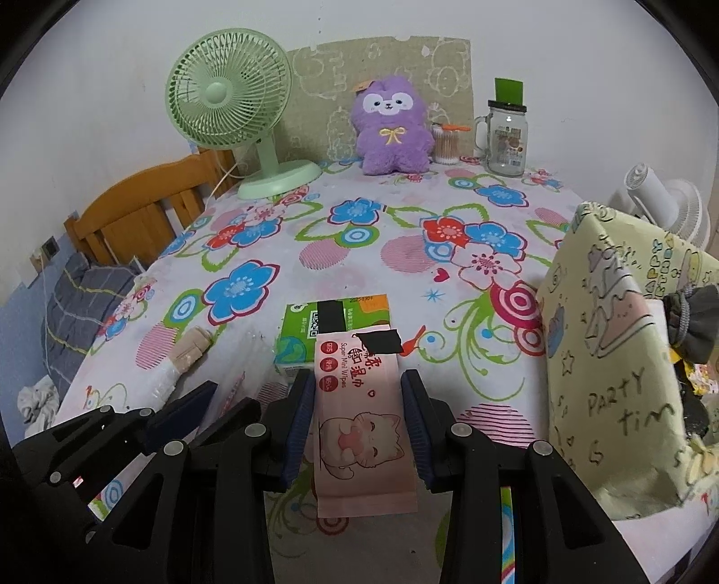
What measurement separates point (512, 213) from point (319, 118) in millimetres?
450

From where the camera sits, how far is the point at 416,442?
0.09m

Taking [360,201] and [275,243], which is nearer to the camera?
[275,243]

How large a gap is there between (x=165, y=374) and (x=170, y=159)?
69.8 cm

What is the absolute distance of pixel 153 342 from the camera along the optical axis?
0.736ft

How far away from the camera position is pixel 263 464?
6.7 cm

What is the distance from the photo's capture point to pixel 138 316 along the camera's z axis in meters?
0.26

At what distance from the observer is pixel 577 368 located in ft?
0.33

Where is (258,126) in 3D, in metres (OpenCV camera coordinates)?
(-0.156, -0.286, 0.348)

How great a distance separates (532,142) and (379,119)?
0.37m

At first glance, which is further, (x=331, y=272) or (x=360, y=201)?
(x=360, y=201)

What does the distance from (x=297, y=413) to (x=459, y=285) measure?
0.596ft

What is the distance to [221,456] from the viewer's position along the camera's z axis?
2.49 inches

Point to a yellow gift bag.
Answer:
(619, 359)

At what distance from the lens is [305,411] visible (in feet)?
0.33

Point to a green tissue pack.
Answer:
(332, 328)

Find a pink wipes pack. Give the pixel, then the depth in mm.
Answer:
(359, 404), 115 mm

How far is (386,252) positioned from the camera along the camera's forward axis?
27.0cm

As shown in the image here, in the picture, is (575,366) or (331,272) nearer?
(575,366)

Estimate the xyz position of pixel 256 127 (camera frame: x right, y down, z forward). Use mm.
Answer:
(-160, -286, 351)
